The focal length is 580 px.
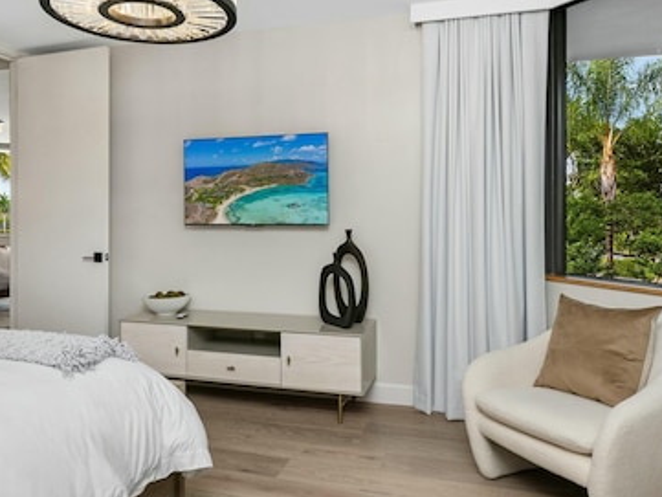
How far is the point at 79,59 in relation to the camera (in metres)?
3.85

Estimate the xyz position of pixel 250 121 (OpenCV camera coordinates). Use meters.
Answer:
(-0.55, -0.85, 3.82)

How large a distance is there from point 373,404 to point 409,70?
208cm

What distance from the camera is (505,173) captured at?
10.9ft

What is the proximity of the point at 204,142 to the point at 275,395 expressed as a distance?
172cm

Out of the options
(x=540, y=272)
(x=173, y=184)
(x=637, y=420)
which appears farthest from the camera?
(x=173, y=184)

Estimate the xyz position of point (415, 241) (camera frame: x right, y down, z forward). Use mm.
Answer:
(512, -51, 3601)

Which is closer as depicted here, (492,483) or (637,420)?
(637,420)

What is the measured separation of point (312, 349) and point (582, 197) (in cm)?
173

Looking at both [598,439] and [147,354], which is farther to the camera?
[147,354]

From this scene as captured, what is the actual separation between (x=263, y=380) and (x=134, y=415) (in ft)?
5.55

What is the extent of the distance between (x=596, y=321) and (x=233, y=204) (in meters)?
2.23

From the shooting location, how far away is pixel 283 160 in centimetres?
368

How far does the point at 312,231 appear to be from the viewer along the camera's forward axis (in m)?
3.73

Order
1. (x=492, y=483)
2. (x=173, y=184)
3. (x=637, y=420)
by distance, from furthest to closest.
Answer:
1. (x=173, y=184)
2. (x=492, y=483)
3. (x=637, y=420)

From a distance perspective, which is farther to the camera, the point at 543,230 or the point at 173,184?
the point at 173,184

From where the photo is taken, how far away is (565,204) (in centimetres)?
336

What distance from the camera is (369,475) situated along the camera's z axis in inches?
106

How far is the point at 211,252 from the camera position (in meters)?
3.93

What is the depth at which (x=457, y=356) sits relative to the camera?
343cm

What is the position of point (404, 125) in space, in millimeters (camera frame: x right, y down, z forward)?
(448, -764, 3569)

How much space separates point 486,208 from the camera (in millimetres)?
3361

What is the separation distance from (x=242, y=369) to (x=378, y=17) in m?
2.31
